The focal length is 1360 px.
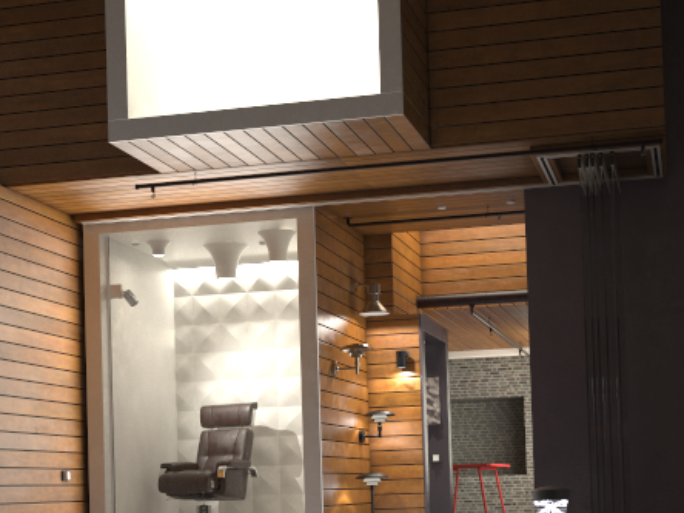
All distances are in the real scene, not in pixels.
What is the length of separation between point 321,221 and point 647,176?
267cm

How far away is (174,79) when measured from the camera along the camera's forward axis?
10.2 metres

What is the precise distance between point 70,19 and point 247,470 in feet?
13.7

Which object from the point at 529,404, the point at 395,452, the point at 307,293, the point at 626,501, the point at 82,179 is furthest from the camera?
the point at 529,404

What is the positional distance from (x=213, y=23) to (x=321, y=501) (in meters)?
3.86

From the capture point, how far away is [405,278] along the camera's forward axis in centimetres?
1326

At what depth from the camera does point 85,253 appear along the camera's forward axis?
38.1 feet

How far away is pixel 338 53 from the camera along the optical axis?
10.8 meters

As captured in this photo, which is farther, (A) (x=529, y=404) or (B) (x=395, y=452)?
(A) (x=529, y=404)

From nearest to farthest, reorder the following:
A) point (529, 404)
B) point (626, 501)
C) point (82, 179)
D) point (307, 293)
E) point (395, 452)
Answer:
point (626, 501)
point (82, 179)
point (307, 293)
point (395, 452)
point (529, 404)

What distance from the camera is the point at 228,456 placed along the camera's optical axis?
12.2 m

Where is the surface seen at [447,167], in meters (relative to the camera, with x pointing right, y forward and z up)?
(0.78, 10.22, 0.65)

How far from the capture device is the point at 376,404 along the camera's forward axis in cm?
1253

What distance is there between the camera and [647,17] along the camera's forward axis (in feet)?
30.9

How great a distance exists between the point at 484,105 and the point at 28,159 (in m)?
3.44

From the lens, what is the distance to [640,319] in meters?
10.5

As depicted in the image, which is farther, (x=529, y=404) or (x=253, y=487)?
(x=529, y=404)

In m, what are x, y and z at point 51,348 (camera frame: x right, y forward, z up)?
(-2.32, 10.94, -0.74)

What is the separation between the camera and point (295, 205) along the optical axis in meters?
11.1

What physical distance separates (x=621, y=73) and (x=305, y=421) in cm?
366

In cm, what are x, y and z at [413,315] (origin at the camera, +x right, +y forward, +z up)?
(66, 1258, -54)

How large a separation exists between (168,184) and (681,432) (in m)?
4.28
